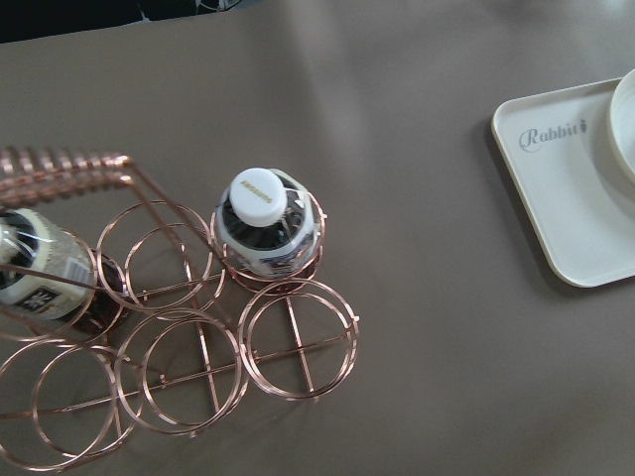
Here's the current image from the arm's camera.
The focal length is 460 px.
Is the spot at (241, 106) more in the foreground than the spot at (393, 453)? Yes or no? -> no
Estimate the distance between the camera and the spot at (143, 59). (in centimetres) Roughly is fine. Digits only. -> 53
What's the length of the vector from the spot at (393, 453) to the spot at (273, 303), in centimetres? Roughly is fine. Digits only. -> 18
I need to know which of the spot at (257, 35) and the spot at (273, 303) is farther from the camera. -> spot at (257, 35)
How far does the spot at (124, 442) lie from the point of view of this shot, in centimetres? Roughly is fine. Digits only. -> 41
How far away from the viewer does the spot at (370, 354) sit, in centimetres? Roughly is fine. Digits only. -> 44
